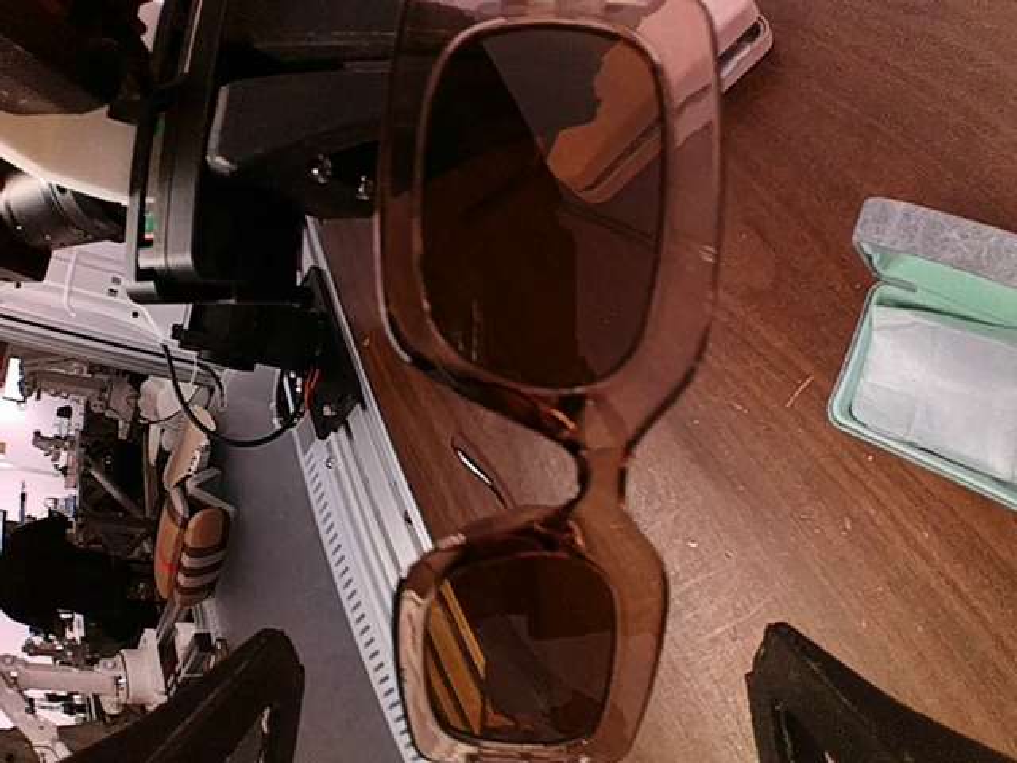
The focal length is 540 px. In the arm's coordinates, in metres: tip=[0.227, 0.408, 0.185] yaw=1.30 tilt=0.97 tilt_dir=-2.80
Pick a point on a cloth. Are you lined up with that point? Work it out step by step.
Cloth: at (938, 385)
Where the gripper would land if lowered vertically: (525, 666)
Error right in the image ≈ 0.090 m
Error up in the image ≈ 0.074 m
Image right, in the arm's axes = (cos(yaw), sin(yaw)) = (cos(1.30), sin(1.30)) = (0.267, 0.964)
Image up, in the arm's axes = (-sin(yaw), cos(yaw)) = (-0.964, 0.267)
Move = error right · image right + error up · image up = 0.090 · (0.267, 0.964) + 0.074 · (-0.964, 0.267) = (-0.047, 0.107) m
Target = tip + move = (0.227, 0.408) + (-0.047, 0.107) = (0.180, 0.515) m
Length of the move = √((-0.047)² + 0.107²) = 0.117 m
Lined up (within 0.02 m)? 0.117 ≥ 0.02, so no
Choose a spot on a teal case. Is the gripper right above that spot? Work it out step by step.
Teal case: at (941, 263)
Where the gripper would land if lowered vertically: (525, 666)
Error right in the image ≈ 0.095 m
Error up in the image ≈ 0.092 m
Image right, in the arm's axes = (cos(yaw), sin(yaw)) = (cos(1.30), sin(1.30)) = (0.267, 0.964)
Image up, in the arm's axes = (-sin(yaw), cos(yaw)) = (-0.964, 0.267)
Move = error right · image right + error up · image up = 0.095 · (0.267, 0.964) + 0.092 · (-0.964, 0.267) = (-0.063, 0.116) m
Target = tip + move = (0.227, 0.408) + (-0.063, 0.116) = (0.164, 0.524) m
Length of the move = √((-0.063)² + 0.116²) = 0.132 m
Lined up (within 0.02 m)? 0.132 ≥ 0.02, so no
